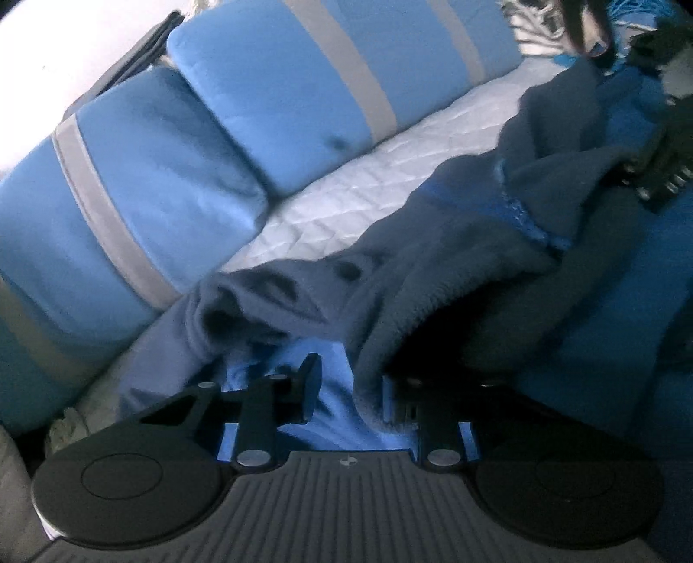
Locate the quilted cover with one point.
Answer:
x=368, y=186
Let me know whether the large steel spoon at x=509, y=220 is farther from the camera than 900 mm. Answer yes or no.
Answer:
I can't answer that: there isn't a large steel spoon in the photo.
